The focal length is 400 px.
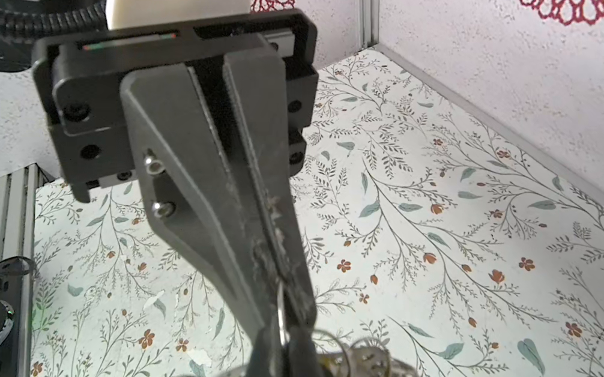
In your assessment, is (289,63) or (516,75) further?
(516,75)

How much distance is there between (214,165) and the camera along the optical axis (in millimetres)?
110

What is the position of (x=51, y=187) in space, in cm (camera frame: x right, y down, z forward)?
(-43.2, -0.5, 68.5)

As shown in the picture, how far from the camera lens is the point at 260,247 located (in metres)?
0.106

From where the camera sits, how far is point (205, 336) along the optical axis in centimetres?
49.1

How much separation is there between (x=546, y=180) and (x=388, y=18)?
43.6cm

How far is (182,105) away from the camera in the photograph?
0.374ft

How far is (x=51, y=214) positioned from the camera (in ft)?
2.113

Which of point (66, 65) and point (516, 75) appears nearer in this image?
point (66, 65)

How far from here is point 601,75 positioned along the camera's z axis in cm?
50.8

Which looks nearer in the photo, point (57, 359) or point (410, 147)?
point (57, 359)

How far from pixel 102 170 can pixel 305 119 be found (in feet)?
0.275

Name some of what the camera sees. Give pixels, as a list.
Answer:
- thin wire ring [280,314]

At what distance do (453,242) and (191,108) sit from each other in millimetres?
480

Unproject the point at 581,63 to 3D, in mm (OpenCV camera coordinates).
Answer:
(363, -155, 523)

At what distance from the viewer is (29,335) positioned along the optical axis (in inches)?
20.37

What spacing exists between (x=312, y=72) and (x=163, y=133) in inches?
2.95

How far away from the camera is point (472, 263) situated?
511 millimetres
